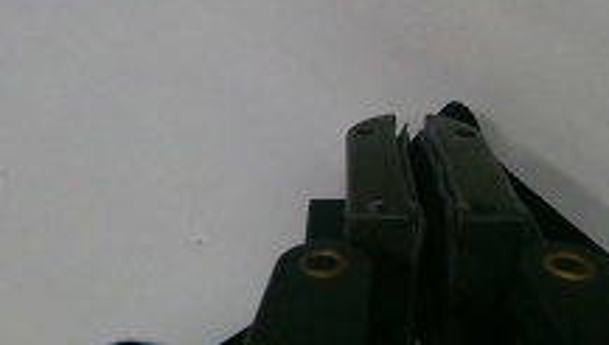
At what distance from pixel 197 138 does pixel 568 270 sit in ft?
0.301

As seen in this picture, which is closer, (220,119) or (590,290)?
(590,290)

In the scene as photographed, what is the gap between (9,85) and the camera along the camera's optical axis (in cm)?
15.8

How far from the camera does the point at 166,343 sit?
0.404 ft

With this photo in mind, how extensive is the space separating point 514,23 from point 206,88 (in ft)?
0.239

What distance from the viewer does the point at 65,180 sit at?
0.470ft

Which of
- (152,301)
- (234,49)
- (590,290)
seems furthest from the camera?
(234,49)

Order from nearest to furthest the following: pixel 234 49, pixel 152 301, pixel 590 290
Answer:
1. pixel 590 290
2. pixel 152 301
3. pixel 234 49

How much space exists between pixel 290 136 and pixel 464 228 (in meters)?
0.068

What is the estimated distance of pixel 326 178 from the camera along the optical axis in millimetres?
129

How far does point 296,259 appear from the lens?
0.237ft

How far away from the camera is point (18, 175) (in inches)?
5.79

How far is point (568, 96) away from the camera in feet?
0.406

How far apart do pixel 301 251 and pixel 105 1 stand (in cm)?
11.7

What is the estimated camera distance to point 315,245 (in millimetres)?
75

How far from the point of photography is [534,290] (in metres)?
0.064

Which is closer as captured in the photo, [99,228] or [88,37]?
[99,228]

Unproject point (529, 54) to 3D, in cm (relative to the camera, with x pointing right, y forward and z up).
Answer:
(4.9, 12.9, 2.6)

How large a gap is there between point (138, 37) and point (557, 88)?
0.332 feet

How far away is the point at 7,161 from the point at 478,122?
10.9cm

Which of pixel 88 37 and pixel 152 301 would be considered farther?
pixel 88 37

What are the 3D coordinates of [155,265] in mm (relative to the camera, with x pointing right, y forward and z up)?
(-30, 130, -19)

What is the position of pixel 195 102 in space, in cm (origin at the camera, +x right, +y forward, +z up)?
(-2.5, 14.4, 1.7)
